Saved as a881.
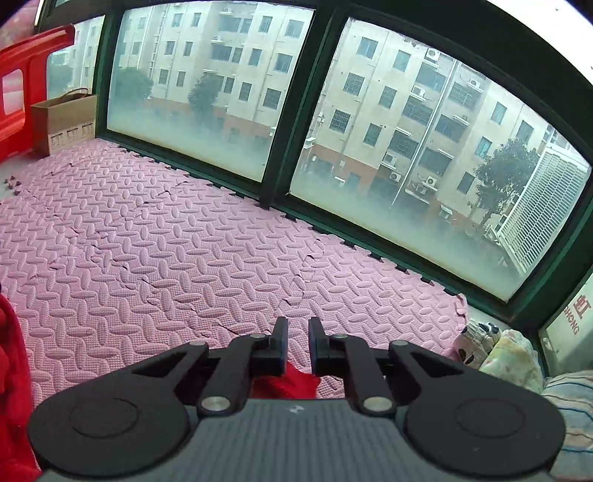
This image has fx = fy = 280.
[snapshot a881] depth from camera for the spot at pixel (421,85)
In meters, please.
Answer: Approximately 0.365 metres.
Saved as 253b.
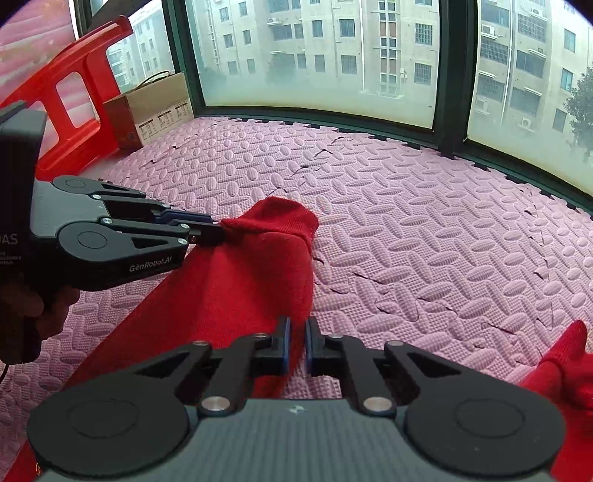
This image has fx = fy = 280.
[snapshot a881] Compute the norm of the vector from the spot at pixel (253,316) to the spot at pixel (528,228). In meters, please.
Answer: Approximately 0.546 metres.
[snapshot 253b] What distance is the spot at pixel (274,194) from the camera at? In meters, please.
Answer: Approximately 0.304 metres.
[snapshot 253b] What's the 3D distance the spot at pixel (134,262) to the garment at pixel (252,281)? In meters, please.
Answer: Approximately 0.077 metres.
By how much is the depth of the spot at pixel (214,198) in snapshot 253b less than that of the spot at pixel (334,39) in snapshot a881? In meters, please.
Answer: 0.048 metres.
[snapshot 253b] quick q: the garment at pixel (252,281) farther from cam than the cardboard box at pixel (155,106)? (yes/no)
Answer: No.
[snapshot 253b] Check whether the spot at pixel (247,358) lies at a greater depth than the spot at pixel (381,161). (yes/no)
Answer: No.
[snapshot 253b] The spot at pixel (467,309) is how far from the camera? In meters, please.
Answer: Approximately 0.174 metres.
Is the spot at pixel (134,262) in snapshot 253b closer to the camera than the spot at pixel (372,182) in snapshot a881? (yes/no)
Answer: Yes.
